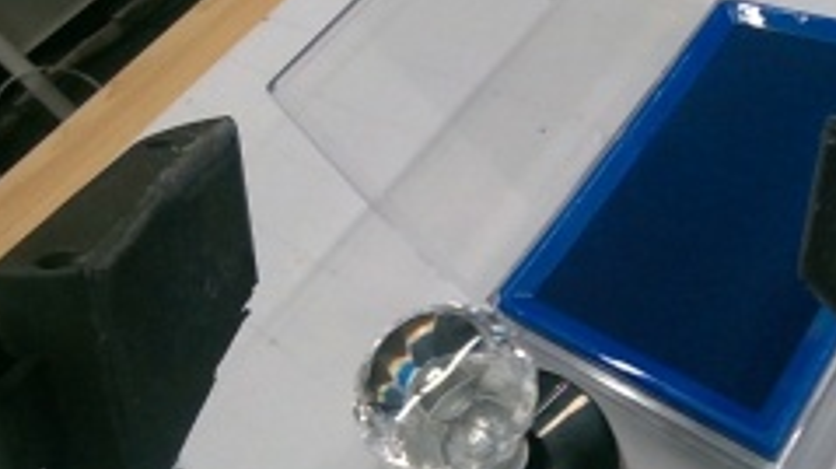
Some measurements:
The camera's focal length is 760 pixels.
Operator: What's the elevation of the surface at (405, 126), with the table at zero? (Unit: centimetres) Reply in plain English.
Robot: Measured up from the table, the surface at (405, 126) is at 5.3 cm.
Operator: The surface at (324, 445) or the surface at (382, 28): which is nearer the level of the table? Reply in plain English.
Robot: The one that's lower is the surface at (324, 445).
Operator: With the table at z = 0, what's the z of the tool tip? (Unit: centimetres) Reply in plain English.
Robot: The tool tip's height over the table is 10.7 cm.
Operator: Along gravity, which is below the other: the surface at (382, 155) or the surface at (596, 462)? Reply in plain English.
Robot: Of the surface at (382, 155) and the surface at (596, 462), the surface at (596, 462) is lower.
